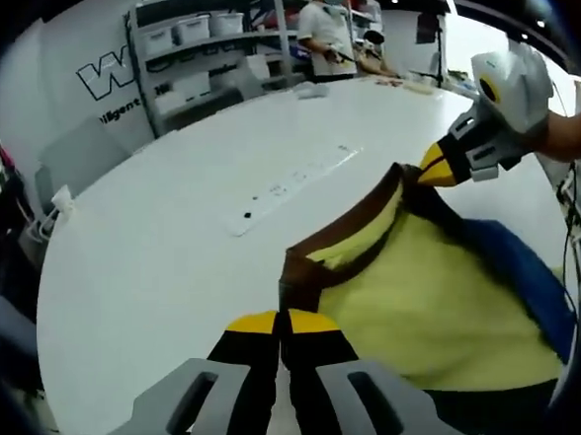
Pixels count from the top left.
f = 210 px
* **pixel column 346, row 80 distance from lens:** 109.9 centimetres
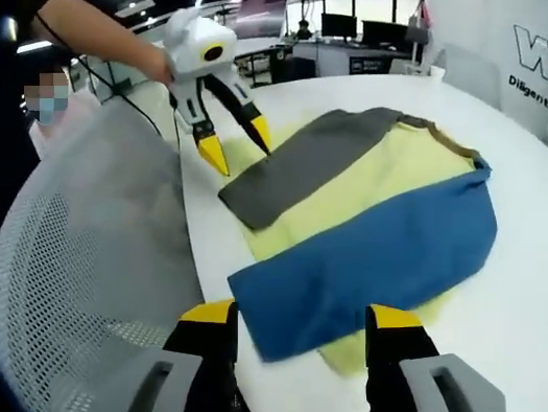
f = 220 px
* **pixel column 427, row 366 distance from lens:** 4.1 centimetres
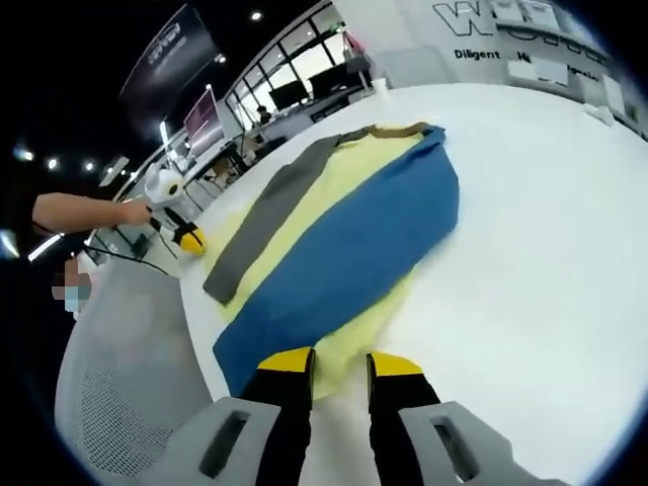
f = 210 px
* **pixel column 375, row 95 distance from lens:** 83.8 centimetres
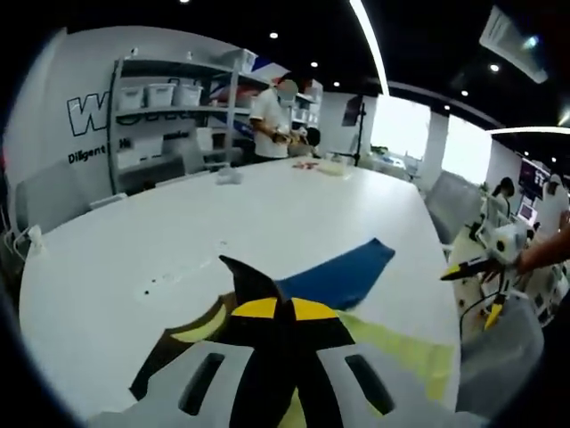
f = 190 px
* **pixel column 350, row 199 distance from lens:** 85.4 centimetres
